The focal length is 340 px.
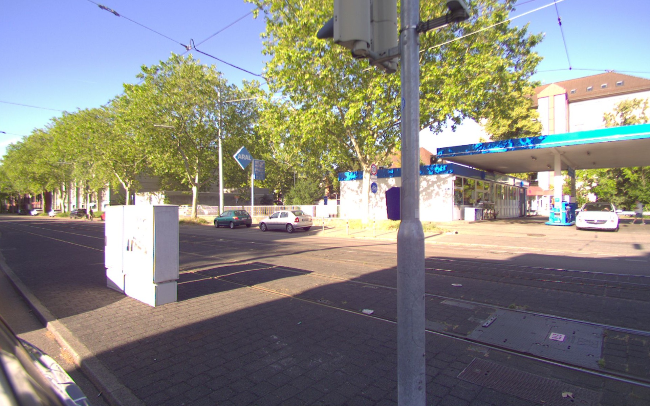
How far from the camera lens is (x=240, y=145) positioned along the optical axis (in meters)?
34.7

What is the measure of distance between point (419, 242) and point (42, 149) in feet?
246

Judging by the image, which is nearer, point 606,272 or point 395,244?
point 606,272

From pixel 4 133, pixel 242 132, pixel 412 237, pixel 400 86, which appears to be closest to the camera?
pixel 400 86

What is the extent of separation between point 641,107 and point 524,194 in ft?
60.6

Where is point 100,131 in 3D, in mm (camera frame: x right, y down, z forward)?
(-25449, -7954, 39063)

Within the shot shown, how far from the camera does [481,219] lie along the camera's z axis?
24.2 meters

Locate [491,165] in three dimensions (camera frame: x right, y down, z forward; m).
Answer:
(14.02, -2.91, 27.68)

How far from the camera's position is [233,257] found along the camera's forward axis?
9250 mm

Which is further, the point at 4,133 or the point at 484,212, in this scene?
the point at 484,212

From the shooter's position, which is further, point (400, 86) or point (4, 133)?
point (4, 133)

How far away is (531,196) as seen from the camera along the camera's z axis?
50.3 meters

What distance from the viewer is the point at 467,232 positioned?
17.9 metres

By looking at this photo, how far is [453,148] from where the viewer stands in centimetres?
2248

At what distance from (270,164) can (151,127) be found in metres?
31.0

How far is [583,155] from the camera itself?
22.9m

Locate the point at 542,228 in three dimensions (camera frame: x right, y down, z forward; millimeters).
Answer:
(12306, 1435, 18690)

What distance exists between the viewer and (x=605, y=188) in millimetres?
43293

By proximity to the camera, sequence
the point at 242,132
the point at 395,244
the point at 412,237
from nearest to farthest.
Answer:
the point at 395,244 → the point at 412,237 → the point at 242,132

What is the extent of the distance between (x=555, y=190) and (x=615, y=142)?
33291mm

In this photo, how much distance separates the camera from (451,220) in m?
22.7

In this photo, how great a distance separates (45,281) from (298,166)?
52.4m

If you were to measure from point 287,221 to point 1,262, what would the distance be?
1375 cm
